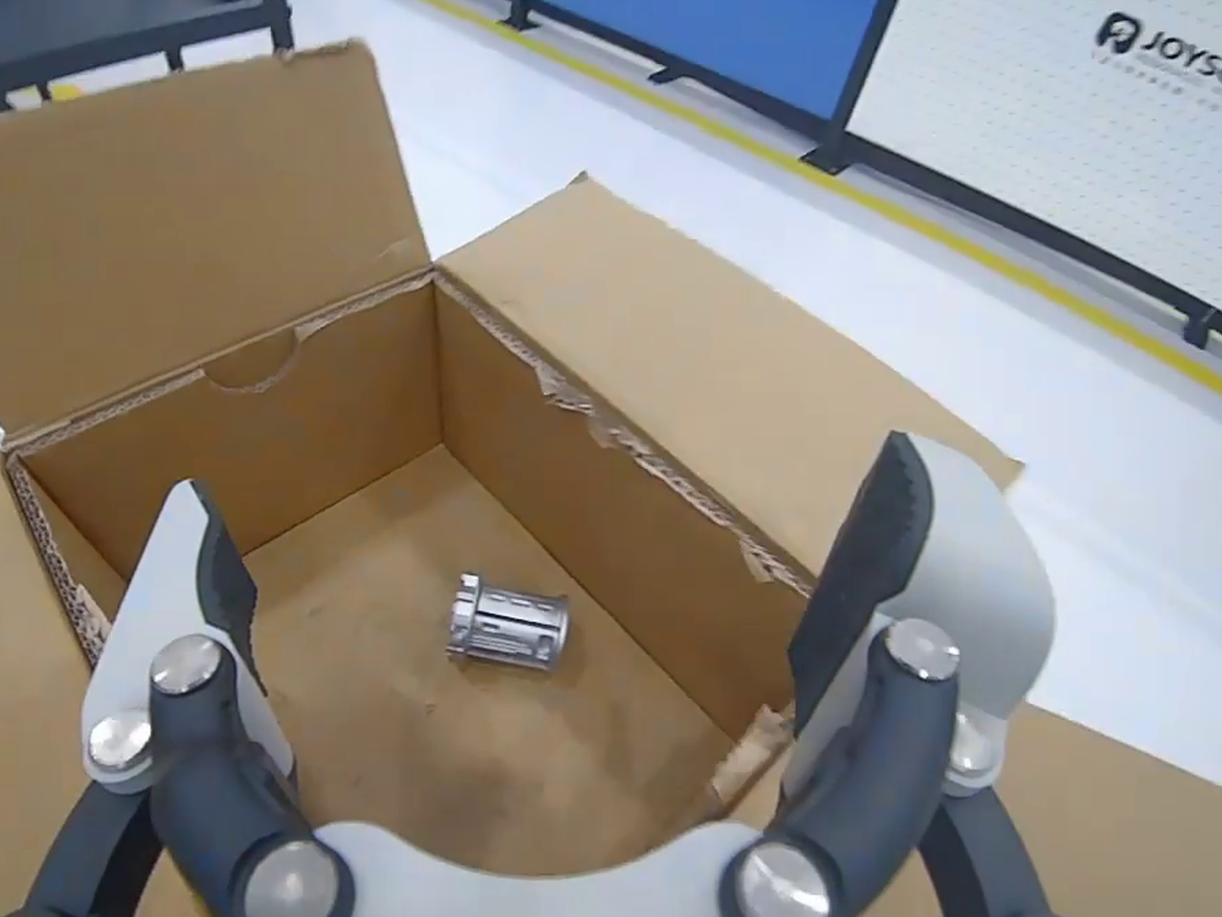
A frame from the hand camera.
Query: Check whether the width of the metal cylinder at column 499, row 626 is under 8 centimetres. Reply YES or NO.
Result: YES.
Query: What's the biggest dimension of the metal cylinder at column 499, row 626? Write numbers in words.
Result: Six centimetres.
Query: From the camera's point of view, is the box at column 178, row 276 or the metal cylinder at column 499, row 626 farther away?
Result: The metal cylinder.
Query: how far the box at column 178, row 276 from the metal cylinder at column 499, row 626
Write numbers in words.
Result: Twenty-four centimetres.
